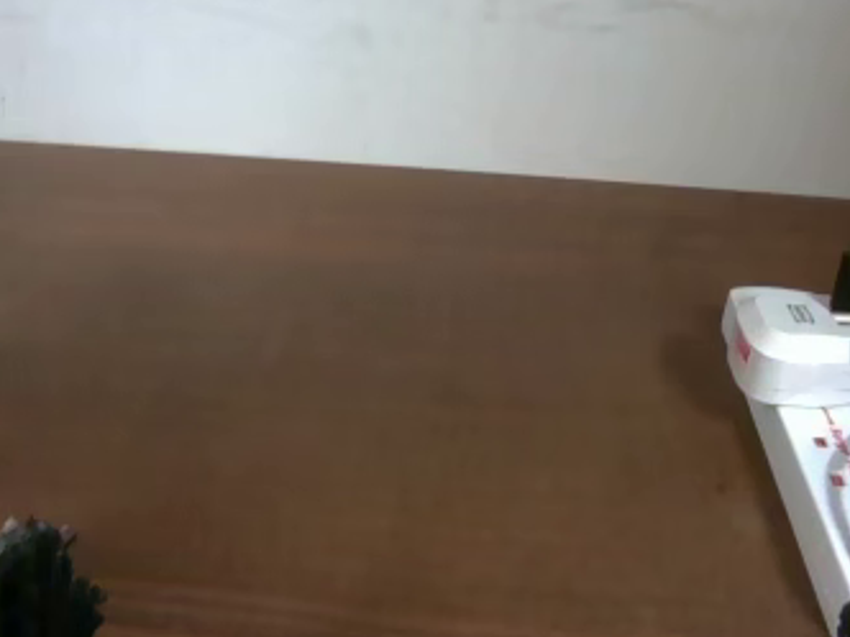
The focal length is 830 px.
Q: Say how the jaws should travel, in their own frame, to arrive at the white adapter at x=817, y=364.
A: 0.142 m to the right, then 0.110 m down, then 0.229 m forward
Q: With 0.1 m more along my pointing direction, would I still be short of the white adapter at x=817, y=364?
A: Yes
